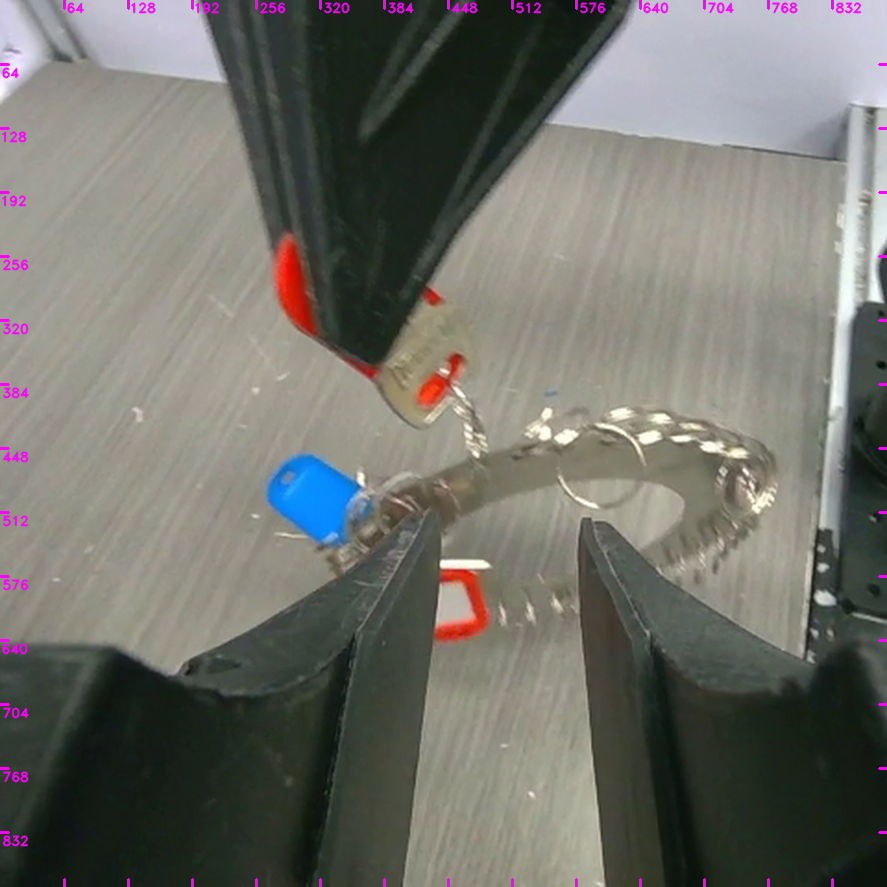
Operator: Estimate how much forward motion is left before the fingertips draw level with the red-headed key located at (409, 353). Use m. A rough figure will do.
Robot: 0.02
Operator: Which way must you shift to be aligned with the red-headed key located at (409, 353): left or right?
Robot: left
